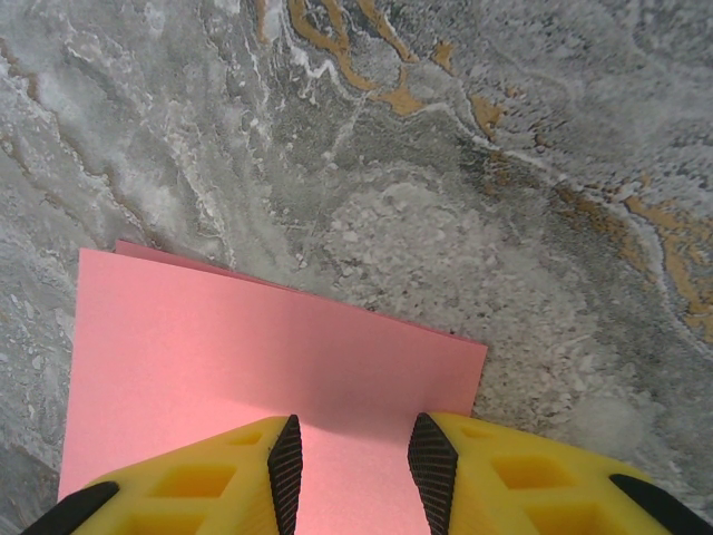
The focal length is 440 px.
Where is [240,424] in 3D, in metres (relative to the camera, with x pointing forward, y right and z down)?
(0.108, -0.029, 0.039)

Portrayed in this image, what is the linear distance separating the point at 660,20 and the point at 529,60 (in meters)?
0.018

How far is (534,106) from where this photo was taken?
0.239 feet

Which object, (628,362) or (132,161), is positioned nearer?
(628,362)

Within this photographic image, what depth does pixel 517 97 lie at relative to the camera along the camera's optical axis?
0.241ft

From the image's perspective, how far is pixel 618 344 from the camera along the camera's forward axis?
0.076 meters

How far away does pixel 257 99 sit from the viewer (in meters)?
0.090

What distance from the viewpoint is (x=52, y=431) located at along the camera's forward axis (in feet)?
0.448

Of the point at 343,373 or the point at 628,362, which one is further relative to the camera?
the point at 343,373

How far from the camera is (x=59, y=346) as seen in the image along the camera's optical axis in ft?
0.418

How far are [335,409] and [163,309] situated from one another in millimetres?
51

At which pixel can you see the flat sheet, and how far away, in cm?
[235, 336], 10.3 cm

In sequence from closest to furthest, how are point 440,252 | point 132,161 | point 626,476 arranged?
point 626,476
point 440,252
point 132,161

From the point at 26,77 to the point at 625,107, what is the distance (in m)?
0.137

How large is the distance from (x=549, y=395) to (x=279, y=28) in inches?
3.47

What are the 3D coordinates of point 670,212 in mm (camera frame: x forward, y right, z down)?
(69, 50, -9)

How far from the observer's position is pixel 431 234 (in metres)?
0.083

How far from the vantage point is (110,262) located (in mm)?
113
